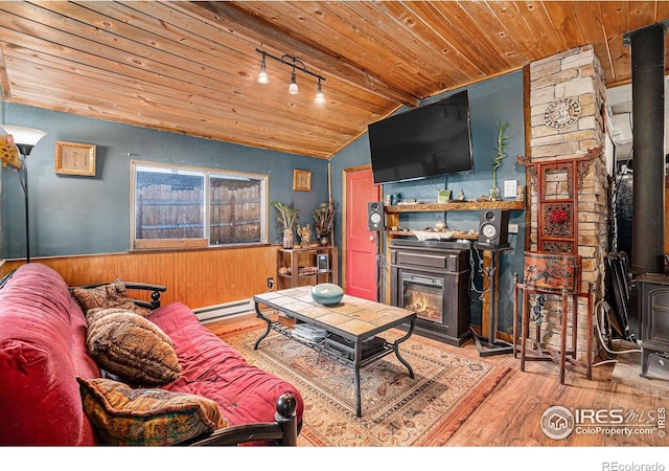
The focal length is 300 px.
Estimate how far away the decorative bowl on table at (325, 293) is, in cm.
249.6
